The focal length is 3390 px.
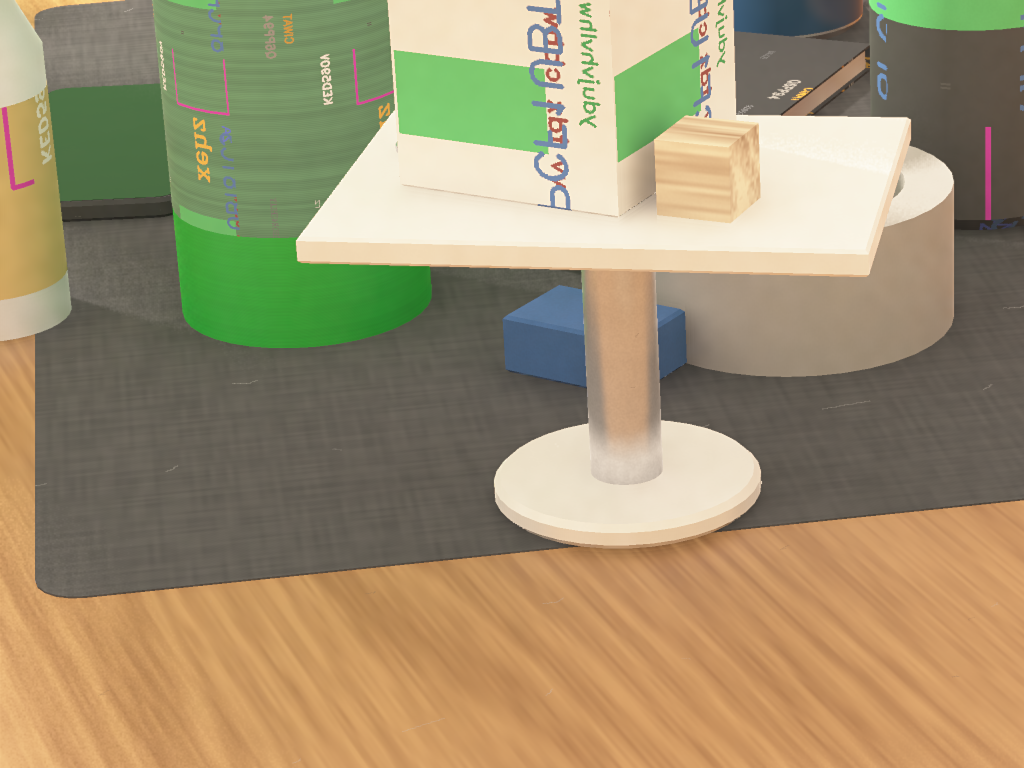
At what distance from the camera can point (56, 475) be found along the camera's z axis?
1066mm

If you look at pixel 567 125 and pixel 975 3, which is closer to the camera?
pixel 567 125

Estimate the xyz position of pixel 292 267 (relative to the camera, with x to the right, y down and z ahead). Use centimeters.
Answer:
(-7.4, -3.9, 114.4)

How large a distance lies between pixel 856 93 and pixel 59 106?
1.071 feet

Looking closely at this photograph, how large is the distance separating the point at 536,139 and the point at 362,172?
0.068 m

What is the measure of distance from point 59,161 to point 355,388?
25.9 cm

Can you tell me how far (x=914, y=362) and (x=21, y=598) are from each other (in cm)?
31.1

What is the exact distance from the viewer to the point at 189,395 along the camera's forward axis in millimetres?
1121

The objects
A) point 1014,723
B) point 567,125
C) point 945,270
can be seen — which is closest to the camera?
point 1014,723

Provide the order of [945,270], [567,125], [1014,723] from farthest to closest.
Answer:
[945,270]
[567,125]
[1014,723]

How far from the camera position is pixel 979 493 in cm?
101.8

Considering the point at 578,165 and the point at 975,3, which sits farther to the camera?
the point at 975,3

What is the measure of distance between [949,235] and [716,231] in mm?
205

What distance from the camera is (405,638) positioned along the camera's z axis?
37.41 inches

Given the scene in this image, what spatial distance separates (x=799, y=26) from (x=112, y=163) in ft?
1.012

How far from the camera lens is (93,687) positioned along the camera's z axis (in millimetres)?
933

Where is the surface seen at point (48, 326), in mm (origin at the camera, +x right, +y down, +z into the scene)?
(-162, -20, 1183)

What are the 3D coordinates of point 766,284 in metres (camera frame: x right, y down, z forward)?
(0.082, -0.032, 1.098)

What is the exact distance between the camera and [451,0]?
959mm

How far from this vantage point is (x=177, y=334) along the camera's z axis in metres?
1.172

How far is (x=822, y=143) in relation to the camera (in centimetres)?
100.8

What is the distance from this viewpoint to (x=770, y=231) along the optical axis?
940 millimetres
